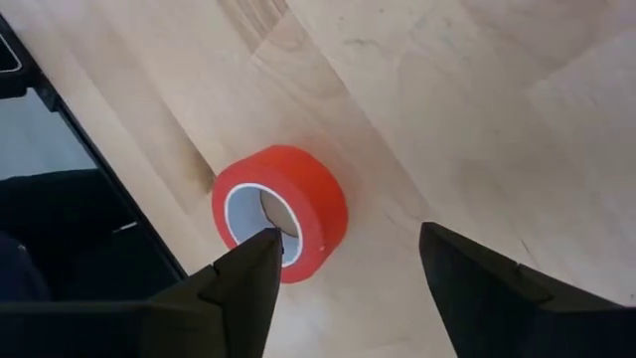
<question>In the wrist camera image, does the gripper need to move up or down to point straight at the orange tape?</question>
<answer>Up.</answer>
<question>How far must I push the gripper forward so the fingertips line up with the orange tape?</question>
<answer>30mm.</answer>
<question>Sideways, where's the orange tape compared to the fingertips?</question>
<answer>Left by 26mm.</answer>
